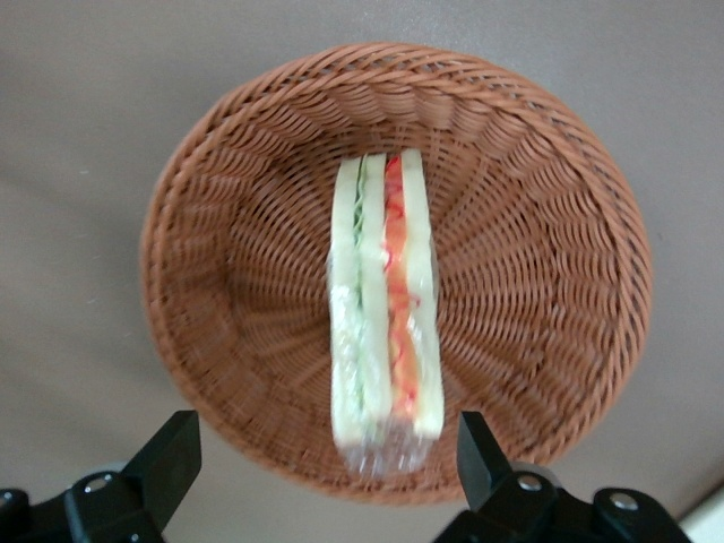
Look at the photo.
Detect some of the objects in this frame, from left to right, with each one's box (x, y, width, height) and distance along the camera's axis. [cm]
1. brown wicker basket: [141, 43, 511, 460], 27.4 cm
2. wrapped sandwich: [328, 149, 117, 327], 19.7 cm

